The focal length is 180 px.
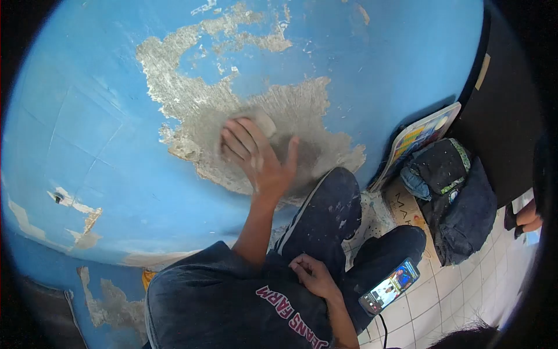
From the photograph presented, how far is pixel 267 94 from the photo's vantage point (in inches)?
9.07

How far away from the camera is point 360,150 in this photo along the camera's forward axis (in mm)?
474

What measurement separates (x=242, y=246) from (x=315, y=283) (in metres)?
0.189

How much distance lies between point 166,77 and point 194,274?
0.866 ft

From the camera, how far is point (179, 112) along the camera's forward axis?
0.203 m

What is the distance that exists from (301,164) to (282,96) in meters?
0.217

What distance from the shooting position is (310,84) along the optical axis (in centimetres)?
23.3

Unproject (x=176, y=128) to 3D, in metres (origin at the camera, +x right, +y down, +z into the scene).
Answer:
(-0.141, -0.068, 0.223)

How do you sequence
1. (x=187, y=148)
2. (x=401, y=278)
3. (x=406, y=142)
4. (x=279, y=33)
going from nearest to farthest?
1. (x=279, y=33)
2. (x=187, y=148)
3. (x=401, y=278)
4. (x=406, y=142)

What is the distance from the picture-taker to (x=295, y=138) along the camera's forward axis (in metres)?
0.316

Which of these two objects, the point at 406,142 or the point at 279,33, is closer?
the point at 279,33

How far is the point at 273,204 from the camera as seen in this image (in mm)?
343

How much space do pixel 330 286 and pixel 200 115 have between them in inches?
16.50

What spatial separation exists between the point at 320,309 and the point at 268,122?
0.409 metres

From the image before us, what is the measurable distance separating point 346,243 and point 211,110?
865 mm

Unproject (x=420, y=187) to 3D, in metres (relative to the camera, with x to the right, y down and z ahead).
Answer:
(0.470, 0.038, 0.433)

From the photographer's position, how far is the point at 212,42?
0.140 metres

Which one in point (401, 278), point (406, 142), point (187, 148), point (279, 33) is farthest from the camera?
point (406, 142)

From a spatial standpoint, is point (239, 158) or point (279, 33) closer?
point (279, 33)

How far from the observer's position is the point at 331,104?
0.284 metres

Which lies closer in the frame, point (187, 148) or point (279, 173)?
point (187, 148)

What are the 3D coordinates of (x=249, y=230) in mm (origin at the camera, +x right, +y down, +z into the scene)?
(-52, 117, 369)

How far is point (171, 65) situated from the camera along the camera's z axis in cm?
14.4
